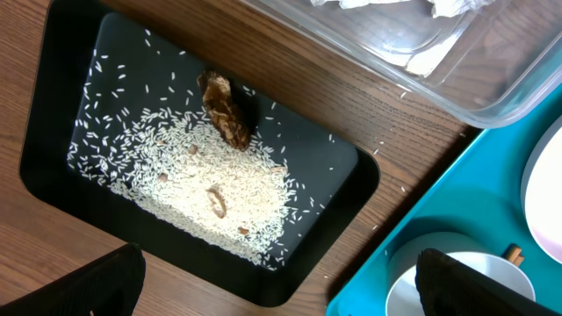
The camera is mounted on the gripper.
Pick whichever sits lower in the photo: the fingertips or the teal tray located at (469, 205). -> the fingertips
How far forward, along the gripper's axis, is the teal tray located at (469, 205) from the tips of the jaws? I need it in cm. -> 14.6 centimeters
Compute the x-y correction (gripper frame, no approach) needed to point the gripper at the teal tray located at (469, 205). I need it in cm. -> right: 17.4 centimeters, down: 8.2 centimeters
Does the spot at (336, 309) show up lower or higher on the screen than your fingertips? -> lower
